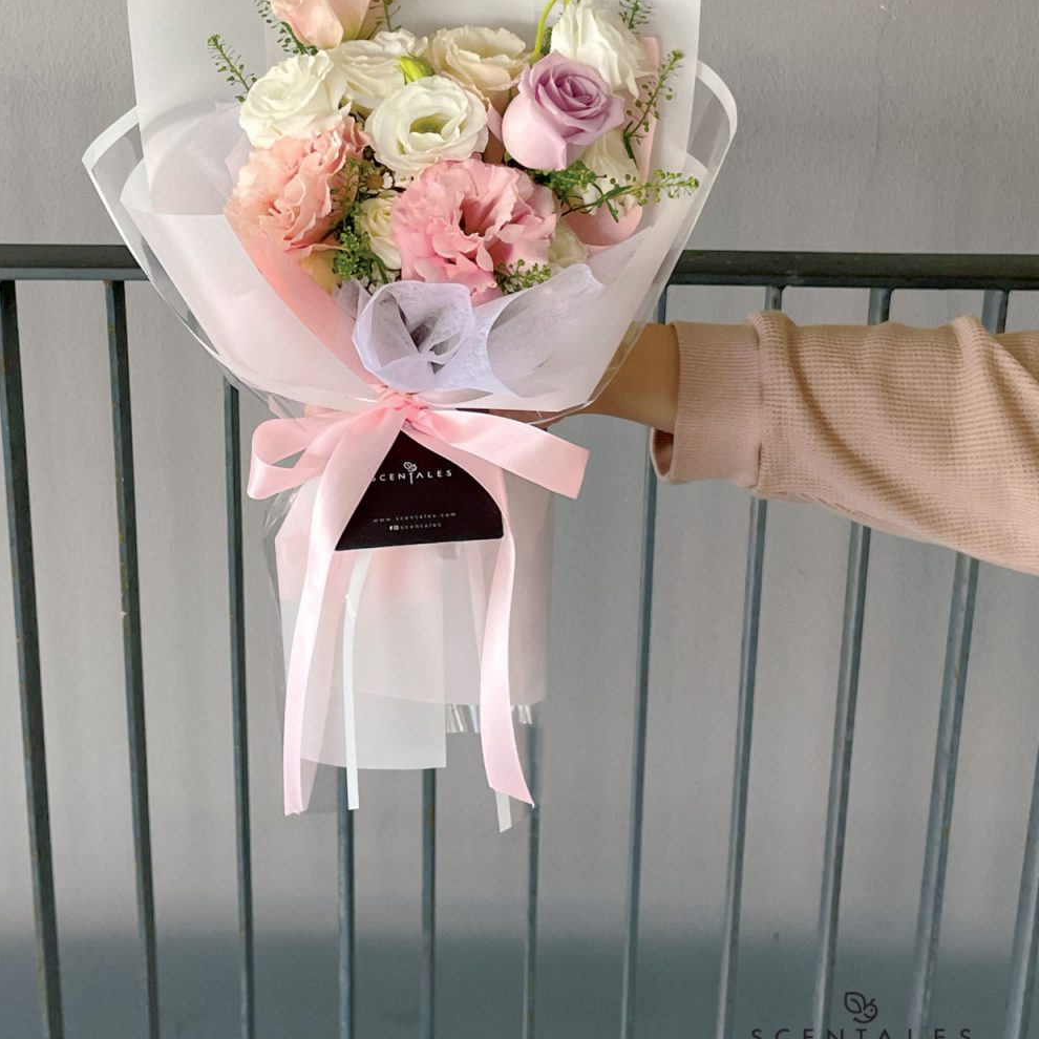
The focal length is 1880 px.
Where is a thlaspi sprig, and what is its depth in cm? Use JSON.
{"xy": [610, 190], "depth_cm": 94.1}
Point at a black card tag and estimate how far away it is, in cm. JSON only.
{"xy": [420, 502], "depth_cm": 99.8}
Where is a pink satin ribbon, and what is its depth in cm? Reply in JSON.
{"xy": [339, 497], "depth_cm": 98.3}
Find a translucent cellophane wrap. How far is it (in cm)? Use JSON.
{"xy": [355, 353], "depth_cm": 97.4}
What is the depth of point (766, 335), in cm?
106.1
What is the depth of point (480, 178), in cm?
91.0
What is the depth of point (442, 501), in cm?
100.1
